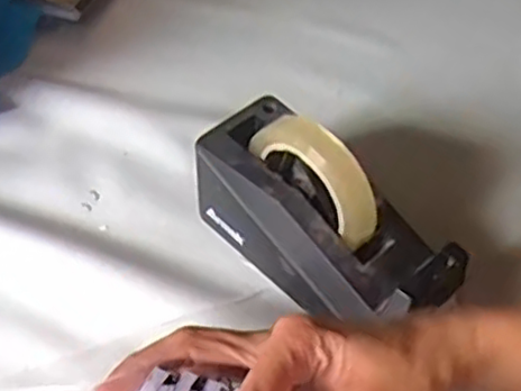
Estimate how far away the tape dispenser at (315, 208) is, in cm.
52.2
